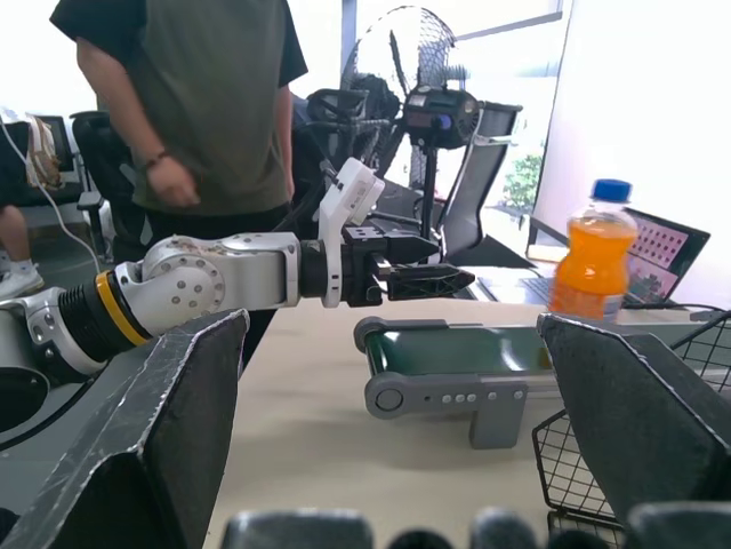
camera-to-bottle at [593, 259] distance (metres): 0.405
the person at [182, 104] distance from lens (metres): 0.911
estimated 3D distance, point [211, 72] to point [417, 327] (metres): 0.747
